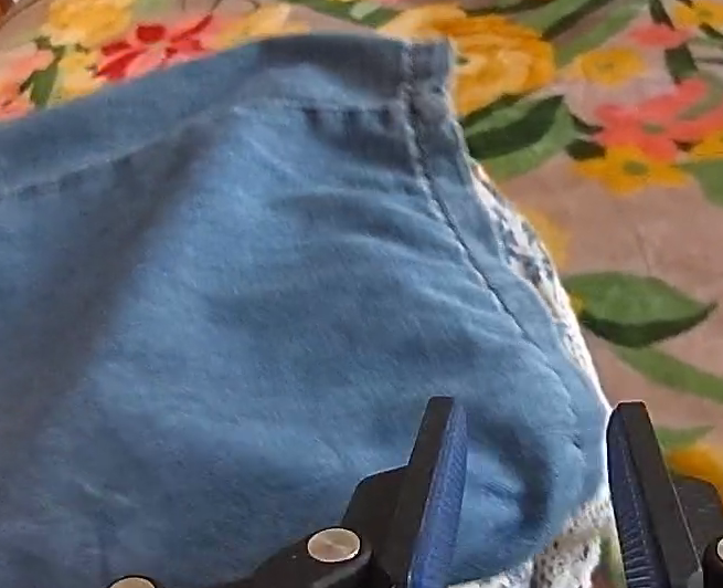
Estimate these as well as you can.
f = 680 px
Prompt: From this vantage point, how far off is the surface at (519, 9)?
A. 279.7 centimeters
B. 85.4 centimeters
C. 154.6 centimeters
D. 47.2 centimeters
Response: B

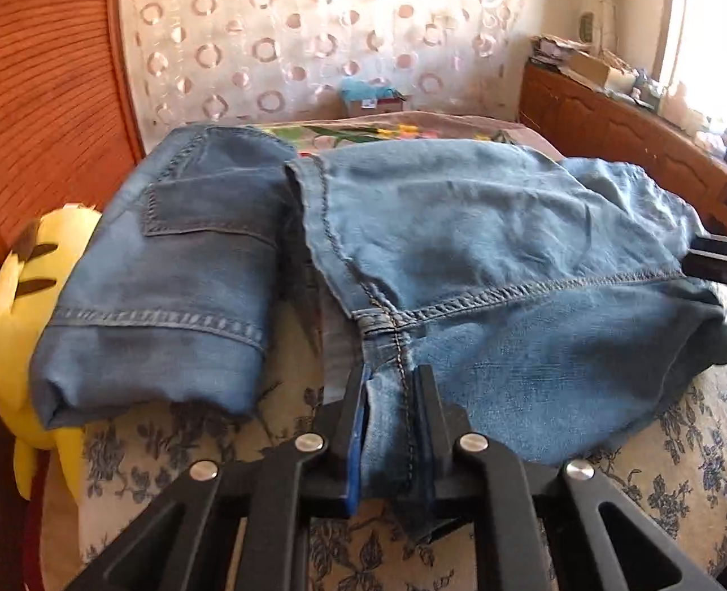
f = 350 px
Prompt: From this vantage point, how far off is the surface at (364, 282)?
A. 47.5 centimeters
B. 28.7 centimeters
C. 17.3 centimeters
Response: C

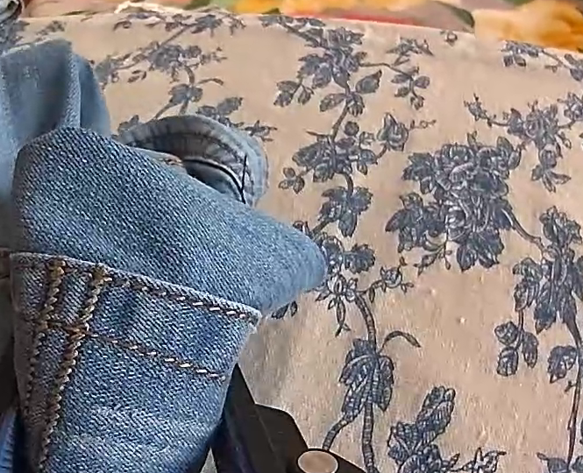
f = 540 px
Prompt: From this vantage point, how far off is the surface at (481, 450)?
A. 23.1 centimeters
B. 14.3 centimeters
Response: B

